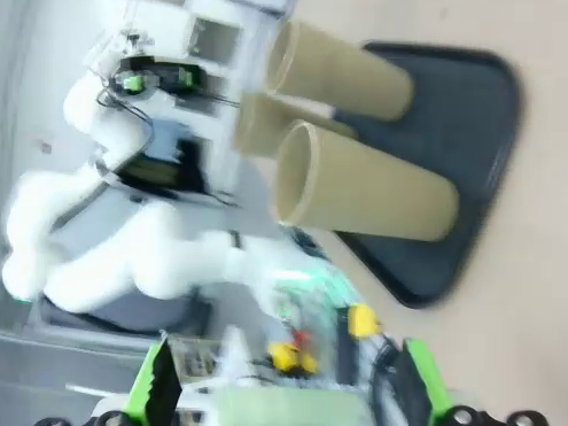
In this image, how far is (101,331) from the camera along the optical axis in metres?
4.50

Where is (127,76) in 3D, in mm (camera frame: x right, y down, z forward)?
(-276, -245, 680)

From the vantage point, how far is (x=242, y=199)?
13.248ft

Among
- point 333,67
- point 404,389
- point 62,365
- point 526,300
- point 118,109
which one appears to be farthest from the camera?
point 62,365

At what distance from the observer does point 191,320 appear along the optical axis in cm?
479.6

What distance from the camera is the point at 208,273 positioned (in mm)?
857

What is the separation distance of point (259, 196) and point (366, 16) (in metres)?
2.99

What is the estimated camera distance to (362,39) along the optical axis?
23.27 inches

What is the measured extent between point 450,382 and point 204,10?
3.98 metres

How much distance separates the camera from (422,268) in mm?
401

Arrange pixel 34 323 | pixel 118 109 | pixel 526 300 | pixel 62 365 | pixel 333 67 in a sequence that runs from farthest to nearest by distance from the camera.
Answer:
pixel 34 323 > pixel 62 365 > pixel 118 109 > pixel 333 67 > pixel 526 300

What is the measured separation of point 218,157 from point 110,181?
3.34m

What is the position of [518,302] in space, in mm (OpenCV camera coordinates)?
(185, 69, 288)

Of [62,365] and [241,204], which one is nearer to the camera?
[62,365]

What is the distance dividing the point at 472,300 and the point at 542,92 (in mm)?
190

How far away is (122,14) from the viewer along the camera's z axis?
3.40m

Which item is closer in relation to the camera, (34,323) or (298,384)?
(298,384)

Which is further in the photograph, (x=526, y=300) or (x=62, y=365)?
(x=62, y=365)

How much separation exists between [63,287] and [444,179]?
30.57 inches

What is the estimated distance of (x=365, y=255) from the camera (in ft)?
1.60

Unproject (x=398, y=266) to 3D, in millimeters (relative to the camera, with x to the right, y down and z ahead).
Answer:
(125, 58, 438)

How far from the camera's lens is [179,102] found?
12.671 feet

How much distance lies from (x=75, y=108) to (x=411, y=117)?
664 mm
